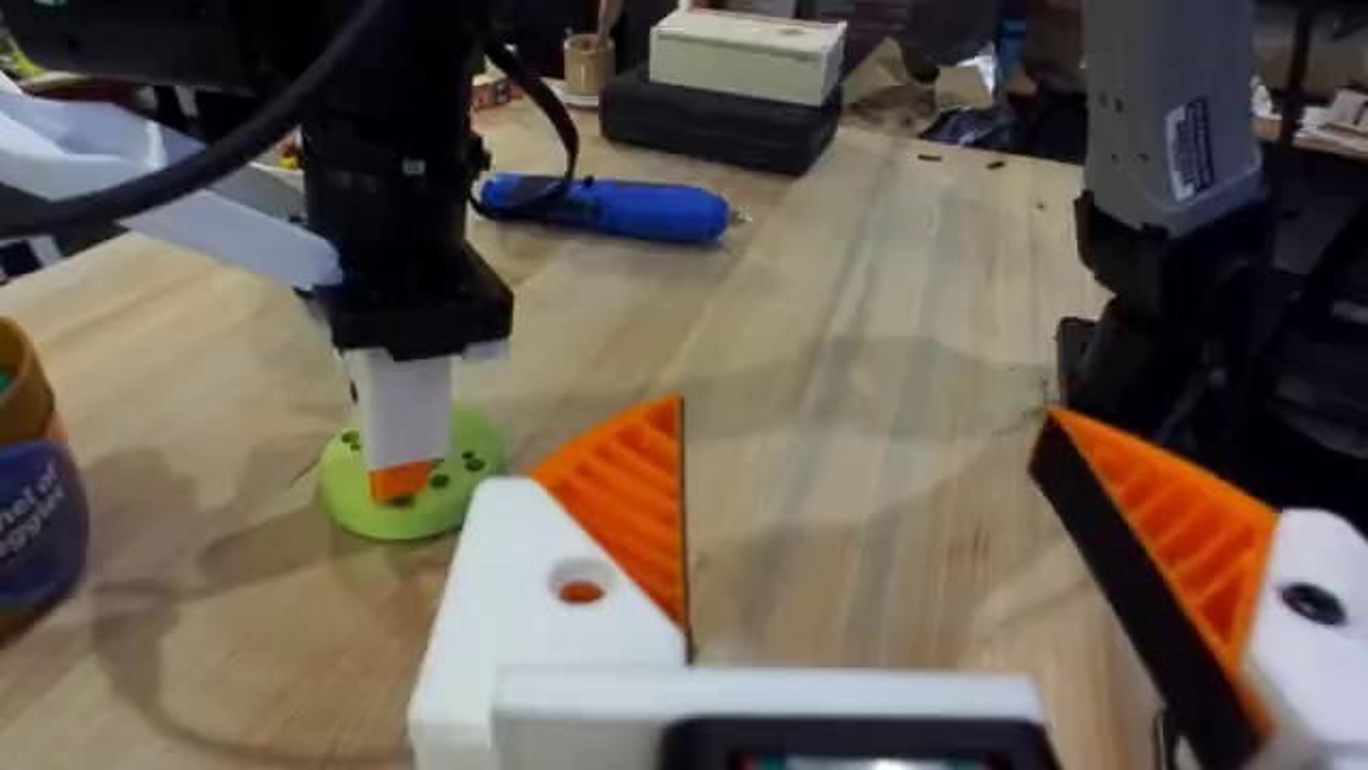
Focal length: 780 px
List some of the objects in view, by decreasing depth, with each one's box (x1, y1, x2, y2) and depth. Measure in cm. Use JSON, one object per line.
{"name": "brown cup", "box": [564, 32, 616, 96], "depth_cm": 91.4}
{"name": "white box", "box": [650, 9, 846, 107], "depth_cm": 78.9}
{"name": "black plastic case", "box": [601, 66, 840, 175], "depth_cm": 78.4}
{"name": "blue electric screwdriver", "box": [481, 173, 740, 244], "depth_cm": 62.7}
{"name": "green round disc", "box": [318, 406, 504, 541], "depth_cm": 39.8}

